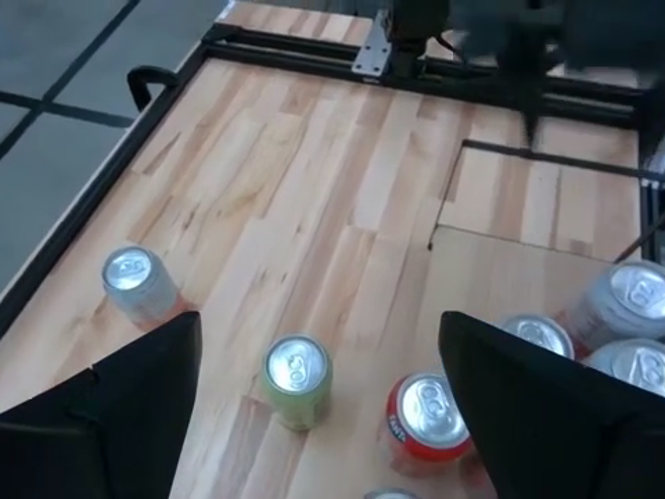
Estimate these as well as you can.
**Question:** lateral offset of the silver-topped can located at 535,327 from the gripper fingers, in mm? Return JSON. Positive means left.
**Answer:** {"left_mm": -188}

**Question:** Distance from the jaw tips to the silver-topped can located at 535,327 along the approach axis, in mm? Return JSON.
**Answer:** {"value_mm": 211}

